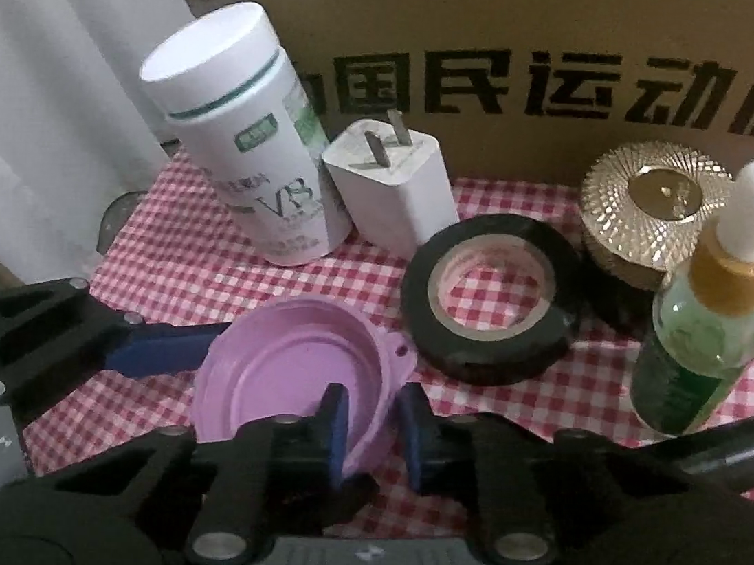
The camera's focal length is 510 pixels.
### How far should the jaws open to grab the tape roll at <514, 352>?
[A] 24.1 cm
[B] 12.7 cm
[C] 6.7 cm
[C] 6.7 cm

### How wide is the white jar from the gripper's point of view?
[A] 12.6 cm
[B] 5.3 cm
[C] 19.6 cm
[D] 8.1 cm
[B] 5.3 cm

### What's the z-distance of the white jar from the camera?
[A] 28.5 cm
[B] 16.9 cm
[B] 16.9 cm

